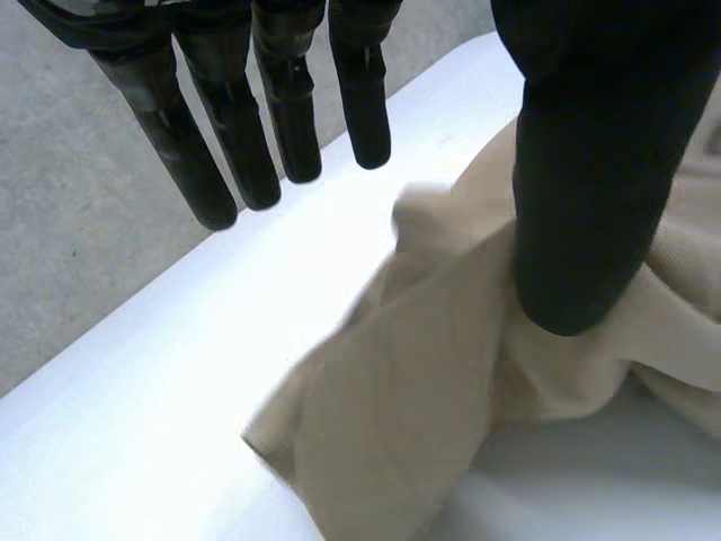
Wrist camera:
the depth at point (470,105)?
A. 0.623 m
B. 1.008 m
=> A.
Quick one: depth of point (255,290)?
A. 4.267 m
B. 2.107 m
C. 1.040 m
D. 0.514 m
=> D.
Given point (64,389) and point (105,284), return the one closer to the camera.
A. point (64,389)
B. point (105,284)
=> A.
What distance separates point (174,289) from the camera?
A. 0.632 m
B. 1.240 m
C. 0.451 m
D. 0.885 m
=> A.
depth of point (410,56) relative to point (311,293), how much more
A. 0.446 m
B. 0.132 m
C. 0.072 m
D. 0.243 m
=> A.
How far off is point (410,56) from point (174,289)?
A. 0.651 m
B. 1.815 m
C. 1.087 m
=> A.
